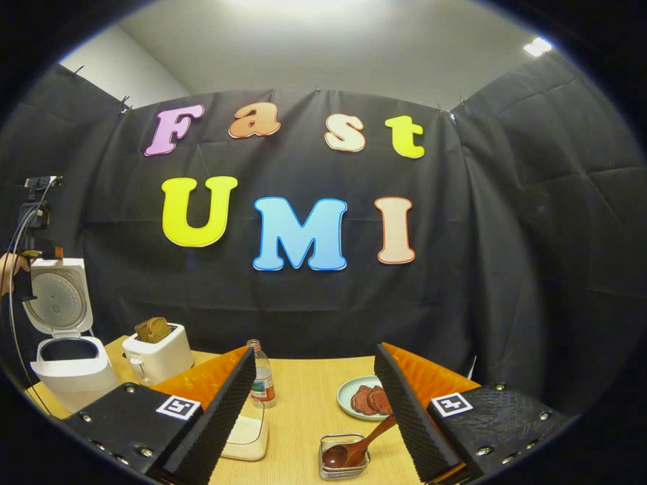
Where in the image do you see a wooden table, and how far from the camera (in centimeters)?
<305, 406>, 43.6 cm
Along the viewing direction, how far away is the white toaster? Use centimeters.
41.2 cm
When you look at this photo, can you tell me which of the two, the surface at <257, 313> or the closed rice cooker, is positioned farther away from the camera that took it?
I can't find the closed rice cooker in this picture.
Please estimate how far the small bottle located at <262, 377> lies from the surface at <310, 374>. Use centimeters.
23.8 cm
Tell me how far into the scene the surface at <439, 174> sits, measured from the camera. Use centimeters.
95.6 cm
